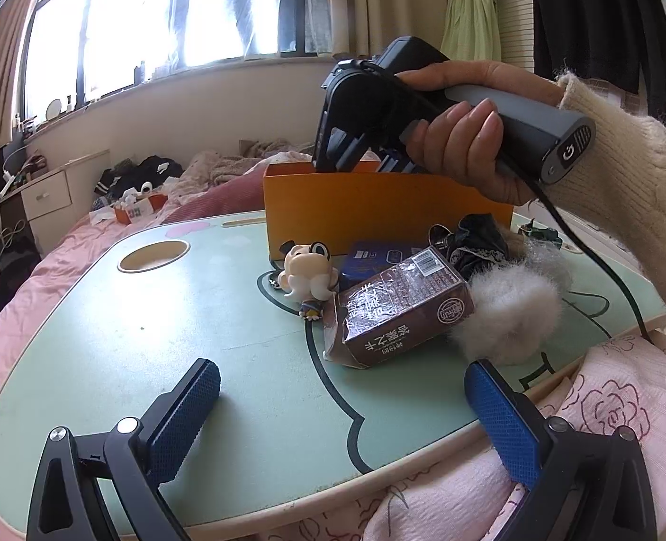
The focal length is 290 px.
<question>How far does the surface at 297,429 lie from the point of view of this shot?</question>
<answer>9.5 cm</answer>
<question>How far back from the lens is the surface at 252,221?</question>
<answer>33.2 cm</answer>
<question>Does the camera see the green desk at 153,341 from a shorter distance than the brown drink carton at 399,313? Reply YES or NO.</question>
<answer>NO</answer>
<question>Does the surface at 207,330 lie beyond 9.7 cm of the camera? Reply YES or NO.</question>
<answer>YES</answer>
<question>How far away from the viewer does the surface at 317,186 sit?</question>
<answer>20.8 cm</answer>
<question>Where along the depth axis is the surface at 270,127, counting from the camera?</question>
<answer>128.5 cm</answer>
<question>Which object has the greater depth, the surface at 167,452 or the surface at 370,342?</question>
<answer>the surface at 370,342</answer>
